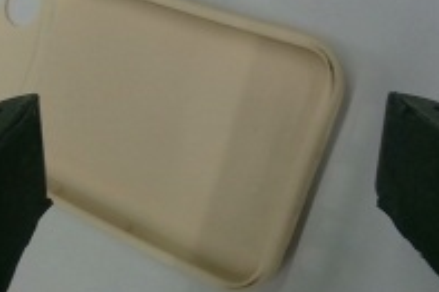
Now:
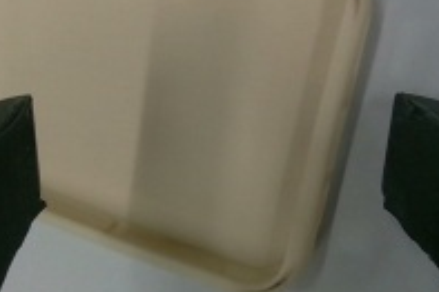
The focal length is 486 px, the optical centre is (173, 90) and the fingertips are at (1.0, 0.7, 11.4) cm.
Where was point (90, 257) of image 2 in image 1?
[106, 250]
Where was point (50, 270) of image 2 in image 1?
[71, 260]
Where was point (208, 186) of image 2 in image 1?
[207, 200]
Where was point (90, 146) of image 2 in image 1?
[120, 159]
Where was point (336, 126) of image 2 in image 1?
[309, 169]
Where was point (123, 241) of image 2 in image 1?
[137, 239]
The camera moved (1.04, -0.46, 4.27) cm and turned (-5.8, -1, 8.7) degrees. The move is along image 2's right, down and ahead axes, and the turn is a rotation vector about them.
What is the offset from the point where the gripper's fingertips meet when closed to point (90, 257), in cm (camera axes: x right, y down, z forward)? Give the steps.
Match in image 1: (106, 250)
Lens distortion: small
Without the rotation = (106, 250) rotated by (5.8, 1, -8.7) degrees = (137, 204)
Shift in y = 204 − 257 = -53 px
Pixels from centre = 204 − 90 = 114 px
Depth = (focal length × move down − pixels from centre × move ahead) / shift = (486 × (-0.46) − 114 × 4.27) / (-53) = (-223.56 − 486.78) / (-53) = -710.34 / (-53) = 13.4 cm
Right of the camera = (x − centre x) × depth / focal length = (90 − 173) × 13.4 / 486 = -2.3 cm
Down from the camera = (y − centre y) × depth / focal length = (257 − 90) × 13.4 / 486 = 4.6 cm
Offset = (right, down, depth) − fingertips = (-2.3, 4.6, 13.4) − (1.0, 0.7, 11.4) = (-3.3, 3.9, 2.0) cm
Is that point where the fingertips would close? no
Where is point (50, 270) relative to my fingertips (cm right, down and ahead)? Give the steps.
Match in image 1: (71, 260)
Lens distortion: small
Without the rotation = (71, 260) rotated by (5.8, 1, -8.7) degrees = (105, 218)
Shift in x = 105 − 50 = 55 px
Pixels from centre = 105 − 173 = -68 px
Depth = (focal length × move right − pixels from centre × move ahead) / shift = (486 × 1.04 − (-68) × 4.27) / 55 = (505.44 − (-290.36)) / 55 = 795.8 / 55 = 14.5 cm
Right of the camera = (x − centre x) × depth / focal length = (50 − 173) × 14.5 / 486 = -3.7 cm
Down from the camera = (y − centre y) × depth / focal length = (270 − 90) × 14.5 / 486 = 5.4 cm
Offset = (right, down, depth) − fingertips = (-3.7, 5.4, 14.5) − (1.0, 0.7, 11.4) = (-4.7, 4.7, 3.1) cm
Is that point where the fingertips would close? no
